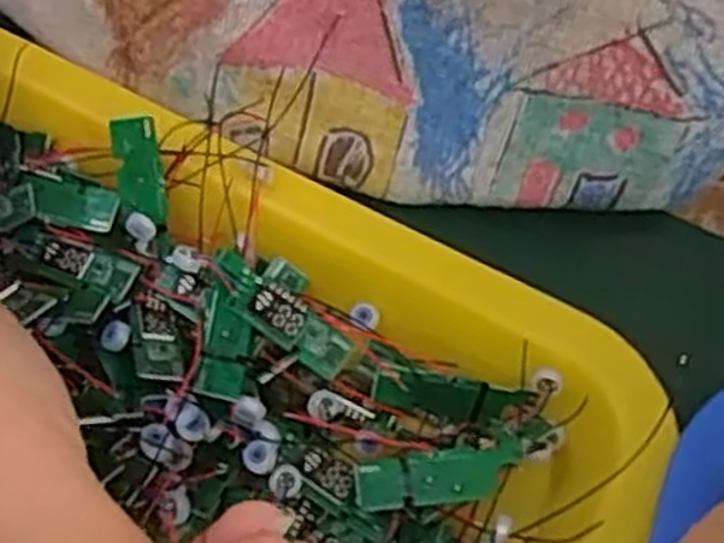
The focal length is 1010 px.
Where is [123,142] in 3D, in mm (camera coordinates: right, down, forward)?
(-65, -35, 272)

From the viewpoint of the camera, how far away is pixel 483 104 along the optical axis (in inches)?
11.20

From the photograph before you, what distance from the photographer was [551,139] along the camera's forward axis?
0.943 ft

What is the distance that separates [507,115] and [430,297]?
5.6 centimetres

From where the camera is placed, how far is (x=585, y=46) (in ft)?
0.86

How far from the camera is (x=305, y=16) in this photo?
0.894 feet

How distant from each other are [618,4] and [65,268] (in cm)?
15.6

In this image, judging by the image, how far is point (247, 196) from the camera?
10.83 inches

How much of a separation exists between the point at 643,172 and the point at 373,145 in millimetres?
77

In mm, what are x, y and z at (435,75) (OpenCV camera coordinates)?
(20, -54, 282)

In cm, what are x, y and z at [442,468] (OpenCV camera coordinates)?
(2.0, 4.9, 25.3)

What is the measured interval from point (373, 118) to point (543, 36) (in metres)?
0.06

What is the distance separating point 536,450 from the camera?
0.850 feet

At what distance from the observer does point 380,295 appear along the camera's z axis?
10.96 inches

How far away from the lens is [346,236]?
0.28 metres

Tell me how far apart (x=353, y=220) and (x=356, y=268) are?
13 millimetres

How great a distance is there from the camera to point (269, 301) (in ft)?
0.86

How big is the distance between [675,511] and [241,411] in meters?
0.10
